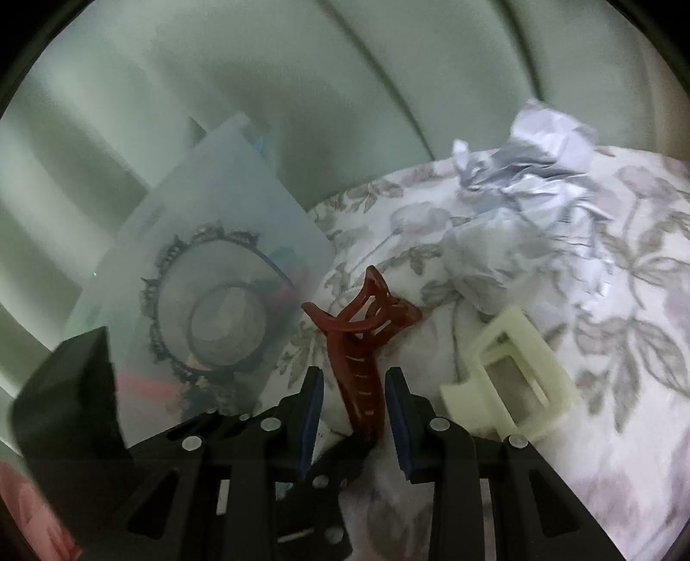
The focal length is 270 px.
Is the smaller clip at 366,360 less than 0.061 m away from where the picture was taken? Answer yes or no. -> No.
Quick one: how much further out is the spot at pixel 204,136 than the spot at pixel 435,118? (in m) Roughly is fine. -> About 0.12 m.
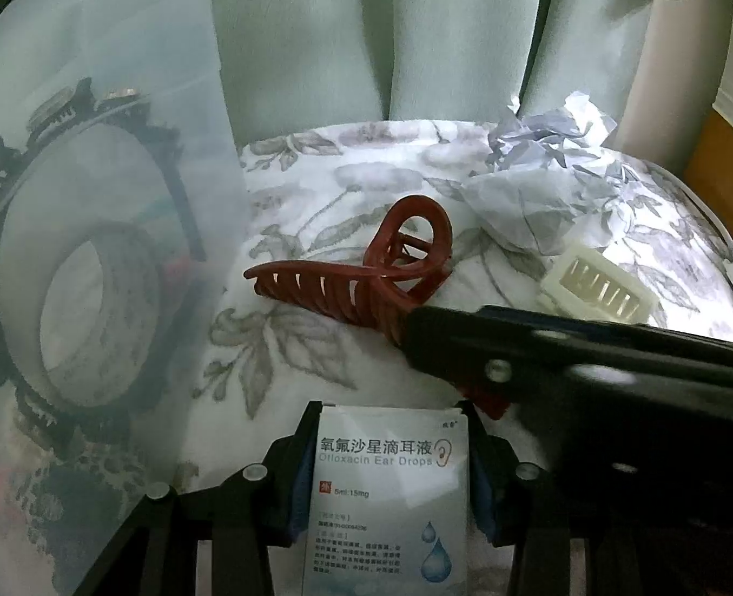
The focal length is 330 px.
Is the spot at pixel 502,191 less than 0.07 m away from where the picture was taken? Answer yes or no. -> No.
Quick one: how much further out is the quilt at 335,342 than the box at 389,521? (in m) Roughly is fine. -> About 0.07 m.
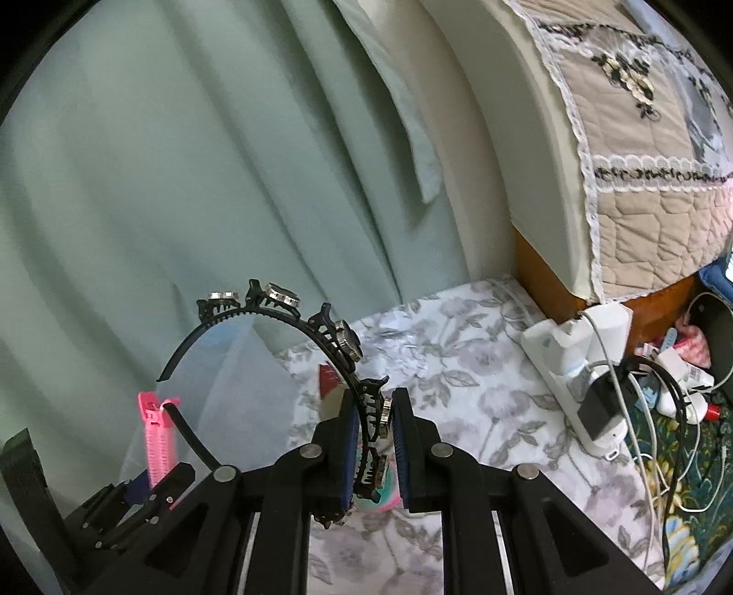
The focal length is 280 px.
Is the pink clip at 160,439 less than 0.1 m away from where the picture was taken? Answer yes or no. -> No.
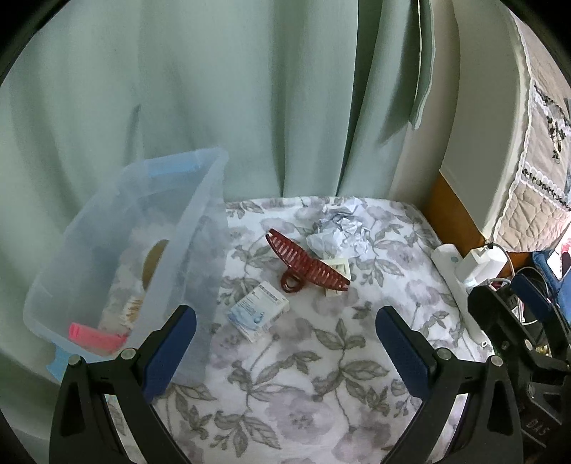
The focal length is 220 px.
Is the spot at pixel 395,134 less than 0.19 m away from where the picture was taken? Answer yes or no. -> No.
